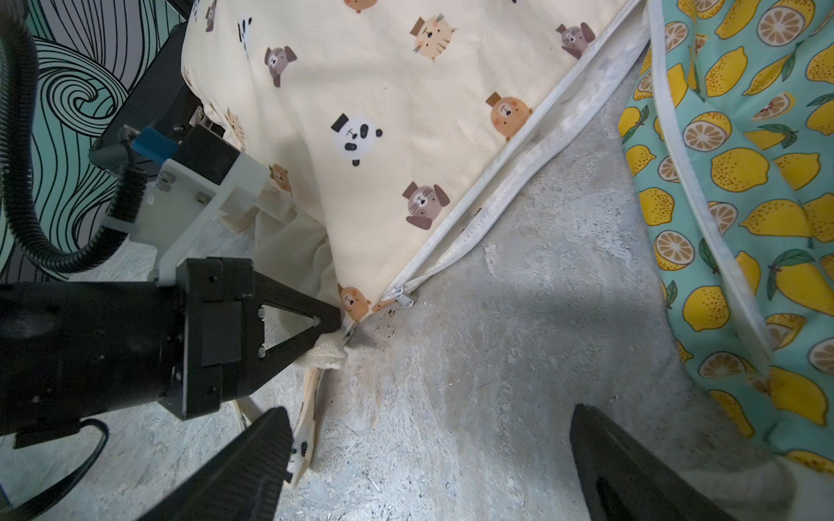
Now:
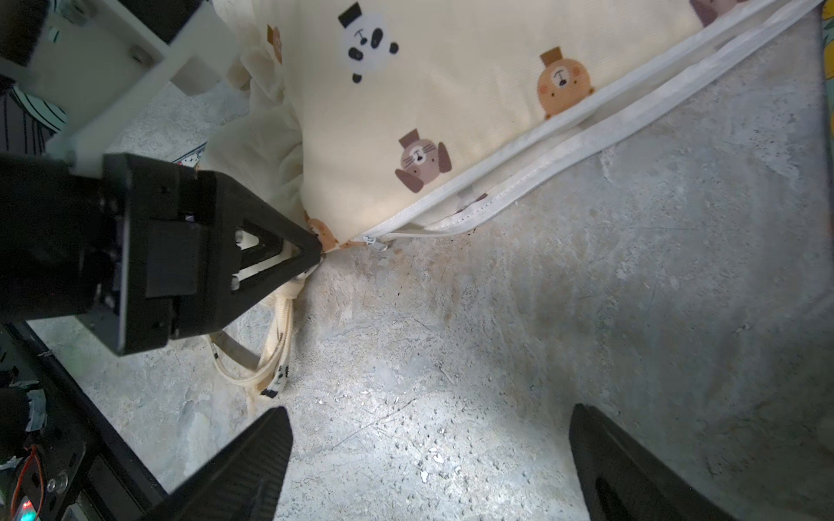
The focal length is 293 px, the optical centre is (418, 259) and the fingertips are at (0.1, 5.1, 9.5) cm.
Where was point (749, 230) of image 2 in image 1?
[603, 307]
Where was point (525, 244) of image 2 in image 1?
[434, 340]
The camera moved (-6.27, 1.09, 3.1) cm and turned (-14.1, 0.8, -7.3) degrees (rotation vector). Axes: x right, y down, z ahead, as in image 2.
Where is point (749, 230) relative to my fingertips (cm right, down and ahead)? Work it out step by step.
In image 1: (603, 307)
Lens distortion: small
Without the rotation = (603, 307) rotated by (14.1, -0.8, 7.3) degrees = (591, 257)
Disparity in x = 591 - 749 = -158 px
Pixels from centre = 591 - 418 = 173 px
Depth = (focal length * move right - pixels from centre * move ahead) / disparity = (293 * (-6.27) - 173 * 3.1) / (-158) = (-1837.11 - 536.3) / (-158) = -2373.41 / (-158) = 15.0 cm
Right of the camera = (x - centre x) * depth / focal length = (749 - 418) * 15.0 / 293 = 16.9 cm
Down from the camera = (y - centre y) * depth / focal length = (230 - 259) * 15.0 / 293 = -1.5 cm
From the fingertips = (right, down, depth) - fingertips = (16.9, -1.5, 15.0) - (0.1, 5.1, 9.5) = (16.8, -6.6, 5.5) cm
Between the fingers? no
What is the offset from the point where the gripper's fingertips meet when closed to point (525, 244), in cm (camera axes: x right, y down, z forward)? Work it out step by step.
In image 1: (434, 340)
Lens distortion: small
Without the rotation = (434, 340) rotated by (14.1, -0.8, 7.3) degrees = (424, 267)
Disparity in x = 424 - 525 = -101 px
Pixels from centre = 424 - 418 = 6 px
Depth = (focal length * move right - pixels from centre * move ahead) / disparity = (293 * (-6.27) - 6 * 3.1) / (-101) = (-1837.11 - 18.6) / (-101) = -1855.71 / (-101) = 18.4 cm
Right of the camera = (x - centre x) * depth / focal length = (525 - 418) * 18.4 / 293 = 6.7 cm
Down from the camera = (y - centre y) * depth / focal length = (244 - 259) * 18.4 / 293 = -0.9 cm
From the fingertips = (right, down, depth) - fingertips = (6.7, -0.9, 18.4) - (0.1, 5.1, 9.5) = (6.6, -6.0, 8.9) cm
Between the fingers? no
